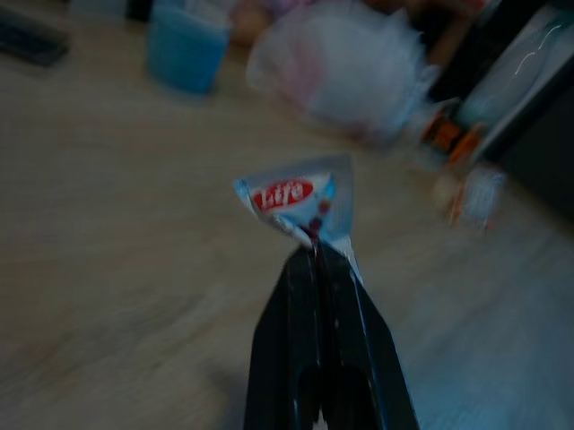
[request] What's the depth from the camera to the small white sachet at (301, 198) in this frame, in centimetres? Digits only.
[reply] 11.6
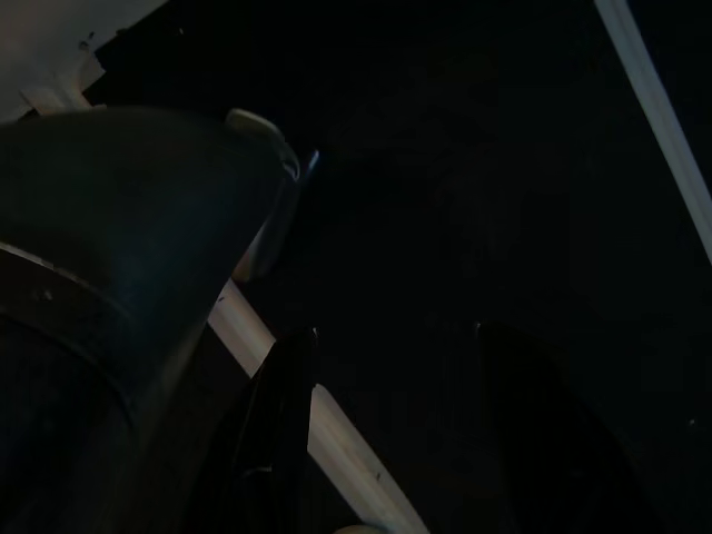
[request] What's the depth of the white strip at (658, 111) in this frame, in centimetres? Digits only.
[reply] 46.5
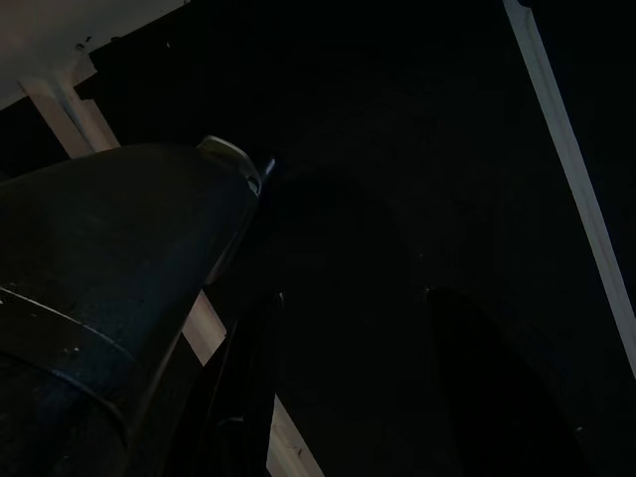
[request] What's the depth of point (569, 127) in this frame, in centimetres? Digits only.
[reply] 48.1
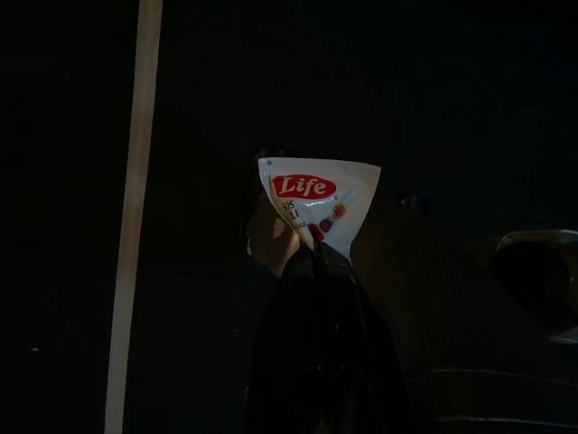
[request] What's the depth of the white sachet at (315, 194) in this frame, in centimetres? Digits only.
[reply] 12.4
